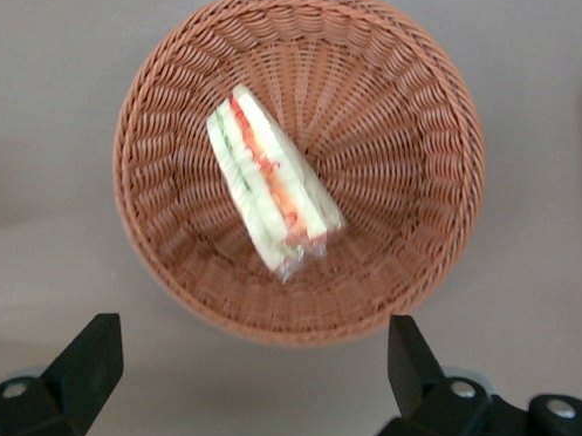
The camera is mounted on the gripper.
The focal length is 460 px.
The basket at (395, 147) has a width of 0.288 meters.
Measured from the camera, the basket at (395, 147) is 0.387 meters away.
